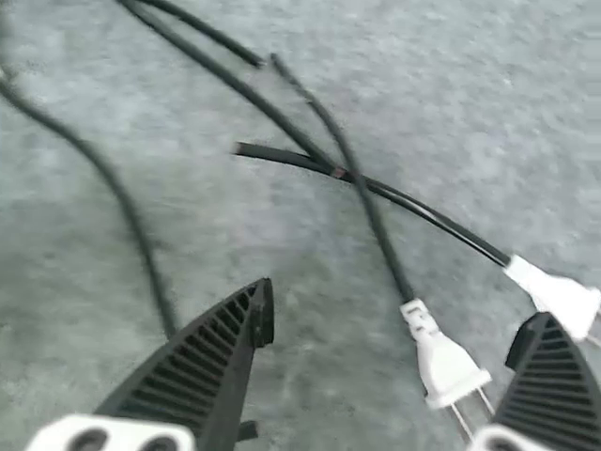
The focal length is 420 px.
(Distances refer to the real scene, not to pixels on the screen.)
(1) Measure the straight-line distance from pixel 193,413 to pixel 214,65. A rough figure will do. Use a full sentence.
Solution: The Euclidean distance from pixel 193,413 to pixel 214,65 measures 15 centimetres.
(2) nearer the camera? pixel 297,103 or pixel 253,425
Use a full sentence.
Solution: Comparing pixel 297,103 and pixel 253,425, the smaller distance from the camera belongs to pixel 253,425.
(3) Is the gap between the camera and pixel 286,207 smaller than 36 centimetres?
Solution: Yep.
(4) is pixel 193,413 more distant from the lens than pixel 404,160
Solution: Nope.
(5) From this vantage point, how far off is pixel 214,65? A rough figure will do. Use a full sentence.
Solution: The camera's distance to pixel 214,65 comes out to 19 centimetres.
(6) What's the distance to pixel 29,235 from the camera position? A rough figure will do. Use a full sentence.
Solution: The camera sees pixel 29,235 at a depth of 16 centimetres.
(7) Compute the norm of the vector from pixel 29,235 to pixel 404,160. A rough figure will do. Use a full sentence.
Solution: In the real scene, pixel 29,235 and pixel 404,160 are separated by 15 centimetres, point to point.
